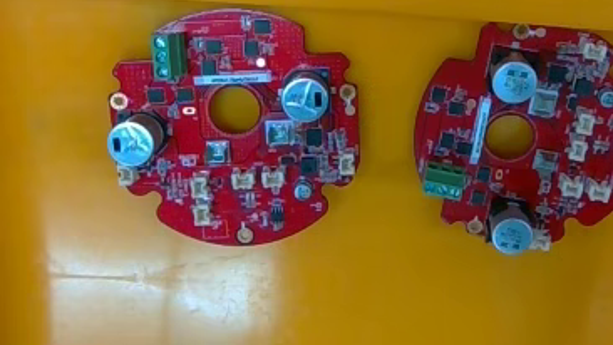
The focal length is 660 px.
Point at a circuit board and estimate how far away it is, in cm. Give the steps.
Pixel: (277, 175)
Edge pixels: (113, 128), (357, 128)
Size in the image = 357 − 113 = 244 px
True size ≈ 8.7 cm
Depth = focal length × true size ÷ size in the image = 660 × 8.7 ÷ 244 = 23.5 cm
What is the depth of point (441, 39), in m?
0.249
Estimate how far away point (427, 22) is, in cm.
24.6
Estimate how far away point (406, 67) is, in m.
0.252
